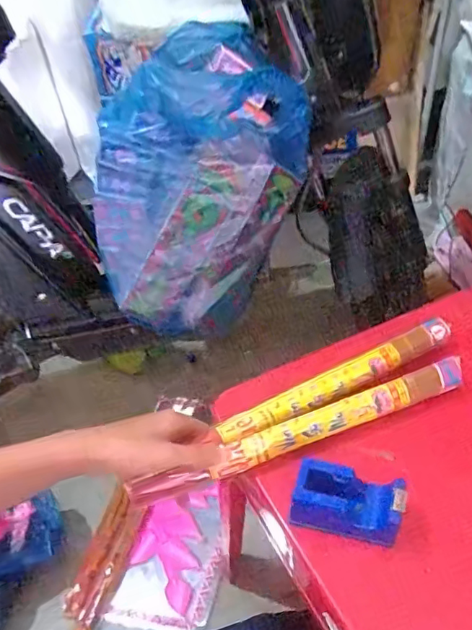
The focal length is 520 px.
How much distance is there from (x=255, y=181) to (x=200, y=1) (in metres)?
0.571

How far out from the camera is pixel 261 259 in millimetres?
1004

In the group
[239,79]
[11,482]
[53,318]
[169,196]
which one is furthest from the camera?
[53,318]

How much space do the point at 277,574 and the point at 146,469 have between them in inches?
21.24

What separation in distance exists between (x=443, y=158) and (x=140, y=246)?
108.6cm

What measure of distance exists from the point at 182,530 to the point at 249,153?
71.0 centimetres

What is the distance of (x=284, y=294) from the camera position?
1.136 meters

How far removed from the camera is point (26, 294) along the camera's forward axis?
100.1 cm

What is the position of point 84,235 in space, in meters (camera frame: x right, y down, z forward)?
(-0.254, -0.121, 0.981)

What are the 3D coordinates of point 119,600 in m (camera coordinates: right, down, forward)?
(-0.220, 0.534, 0.903)

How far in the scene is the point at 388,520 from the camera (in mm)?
425

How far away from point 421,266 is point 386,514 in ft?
2.887

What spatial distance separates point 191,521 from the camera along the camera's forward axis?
3.381 ft

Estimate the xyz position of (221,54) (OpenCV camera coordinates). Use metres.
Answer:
(-0.012, -0.378, 0.910)

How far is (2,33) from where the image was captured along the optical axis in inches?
35.11

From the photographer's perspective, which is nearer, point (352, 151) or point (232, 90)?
point (232, 90)

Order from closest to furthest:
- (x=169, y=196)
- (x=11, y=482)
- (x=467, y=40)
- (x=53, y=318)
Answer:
(x=11, y=482) < (x=169, y=196) < (x=53, y=318) < (x=467, y=40)

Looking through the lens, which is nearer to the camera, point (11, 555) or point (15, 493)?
point (15, 493)

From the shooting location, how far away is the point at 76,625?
87.5 centimetres

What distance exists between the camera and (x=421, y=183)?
1823 mm

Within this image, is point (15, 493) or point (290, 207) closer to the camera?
point (15, 493)

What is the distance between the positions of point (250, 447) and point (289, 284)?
0.658 m

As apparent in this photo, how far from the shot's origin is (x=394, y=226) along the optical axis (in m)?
1.174
